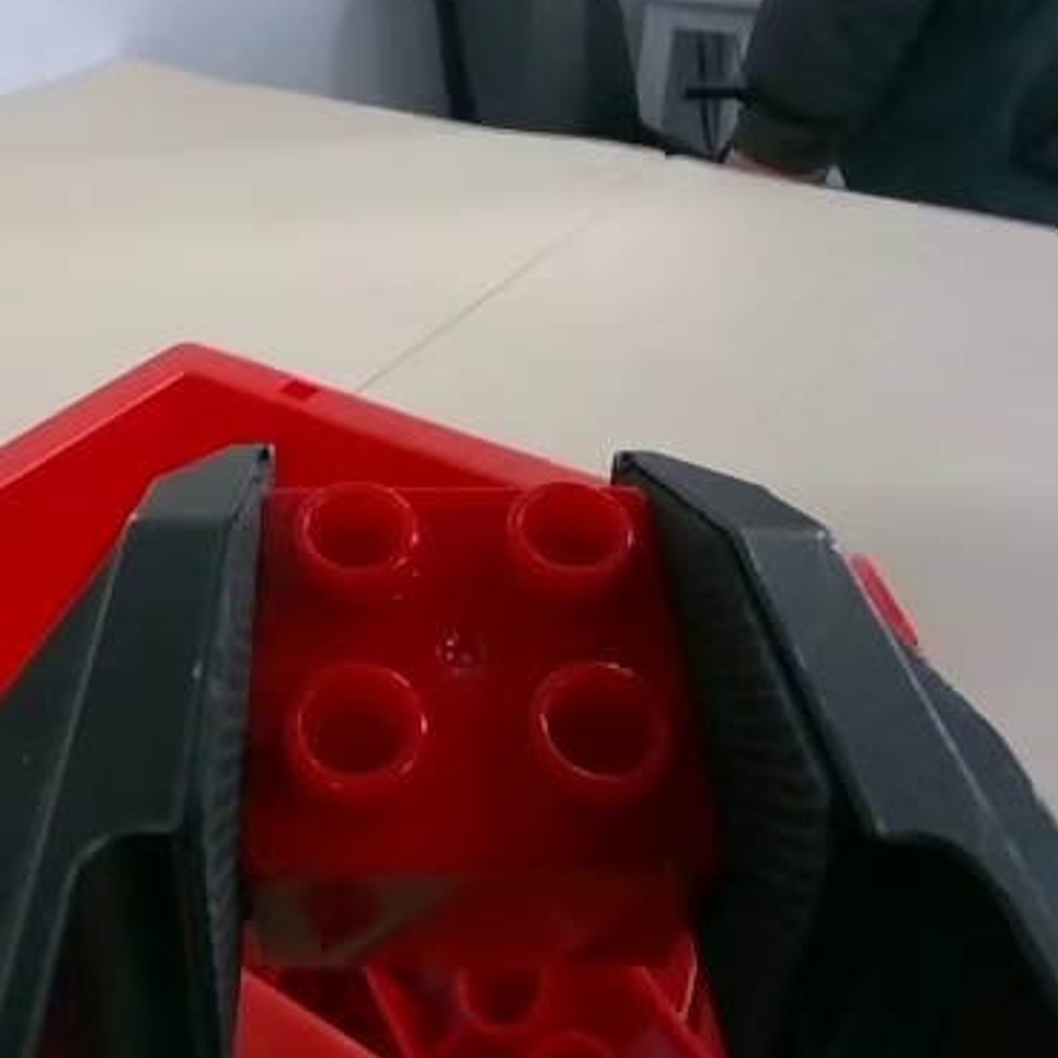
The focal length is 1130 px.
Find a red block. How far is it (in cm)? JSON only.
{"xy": [477, 787], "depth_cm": 7.5}
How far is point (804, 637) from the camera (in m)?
0.066
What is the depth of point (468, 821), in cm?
7.3
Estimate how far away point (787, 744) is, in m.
0.062
